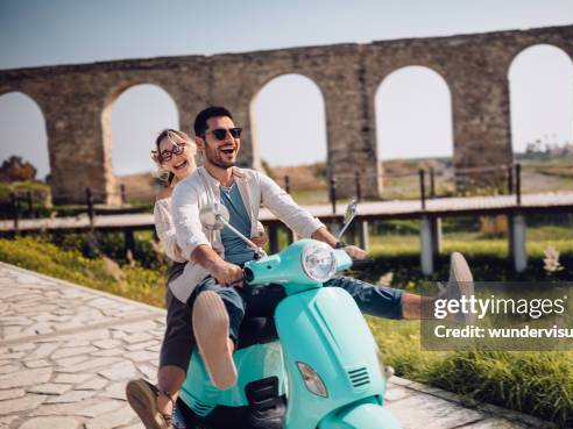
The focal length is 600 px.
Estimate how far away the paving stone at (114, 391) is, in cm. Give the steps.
Endpoints: (101, 395), (125, 395)
Real size ≈ 15.4 cm
Apparent size = 125 − 101 = 24 px
Depth = focal length × real size ÷ apparent size = 600 × 15.4 ÷ 24 = 385.0 cm
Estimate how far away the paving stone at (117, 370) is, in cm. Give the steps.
Endpoints: (103, 377), (133, 364)
Real size ≈ 22.7 cm
Apparent size = √((133 − 103)² + (377 − 364)²) = 33 px
Depth = focal length × real size ÷ apparent size = 600 × 22.7 ÷ 33 = 412.7 cm
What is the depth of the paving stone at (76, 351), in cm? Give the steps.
Endpoints: (51, 356), (97, 349)
Real size ≈ 36.4 cm
Apparent size = √((97 − 51)² + (356 − 349)²) = 47 px
Depth = focal length × real size ÷ apparent size = 600 × 36.4 ÷ 47 = 464.7 cm
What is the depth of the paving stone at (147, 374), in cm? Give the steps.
Endpoints: (134, 367), (157, 377)
Real size ≈ 16.9 cm
Apparent size = √((157 − 134)² + (377 − 367)²) = 25 px
Depth = focal length × real size ÷ apparent size = 600 × 16.9 ÷ 25 = 405.6 cm
